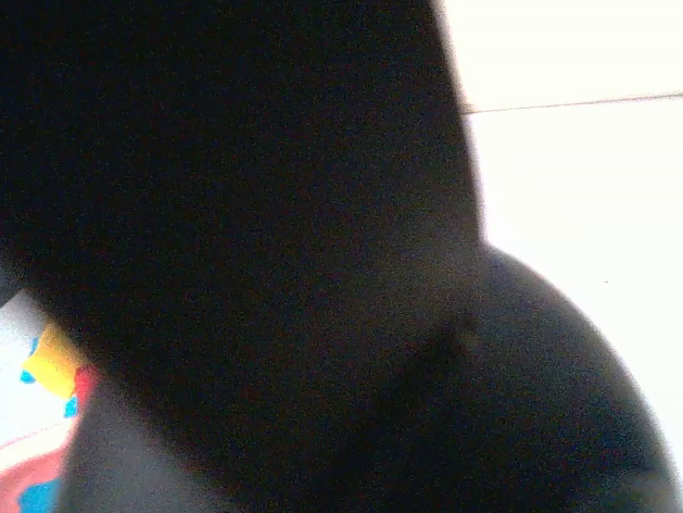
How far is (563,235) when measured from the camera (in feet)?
1.171

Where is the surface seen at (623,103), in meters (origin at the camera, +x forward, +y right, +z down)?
(0.440, 0.293, -0.158)

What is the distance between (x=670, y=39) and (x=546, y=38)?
111mm

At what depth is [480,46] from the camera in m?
0.431

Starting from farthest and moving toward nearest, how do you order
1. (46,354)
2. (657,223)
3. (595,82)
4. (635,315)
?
(595,82), (46,354), (657,223), (635,315)

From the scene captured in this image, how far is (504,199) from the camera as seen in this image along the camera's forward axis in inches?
15.52

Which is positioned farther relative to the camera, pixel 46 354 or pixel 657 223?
pixel 46 354

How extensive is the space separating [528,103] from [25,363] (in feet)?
1.875

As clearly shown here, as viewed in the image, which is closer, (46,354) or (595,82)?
(46,354)

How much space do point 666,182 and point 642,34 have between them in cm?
15.0

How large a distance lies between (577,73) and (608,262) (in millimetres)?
224

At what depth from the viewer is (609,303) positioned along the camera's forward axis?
31.3 centimetres

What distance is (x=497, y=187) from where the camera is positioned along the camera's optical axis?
1.327 feet

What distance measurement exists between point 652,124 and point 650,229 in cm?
13.8

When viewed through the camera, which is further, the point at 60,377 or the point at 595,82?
the point at 595,82

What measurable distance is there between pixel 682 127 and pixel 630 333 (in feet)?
0.789

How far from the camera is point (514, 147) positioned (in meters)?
0.433

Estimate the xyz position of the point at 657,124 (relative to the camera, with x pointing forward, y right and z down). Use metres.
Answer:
(0.413, 0.307, -0.128)

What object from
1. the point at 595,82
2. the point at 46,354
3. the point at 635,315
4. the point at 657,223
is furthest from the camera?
the point at 595,82

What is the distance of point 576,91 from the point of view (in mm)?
455

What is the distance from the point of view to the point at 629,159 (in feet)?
1.292

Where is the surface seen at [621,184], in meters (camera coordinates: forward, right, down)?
(0.378, 0.249, -0.064)

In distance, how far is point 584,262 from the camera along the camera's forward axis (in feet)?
1.108
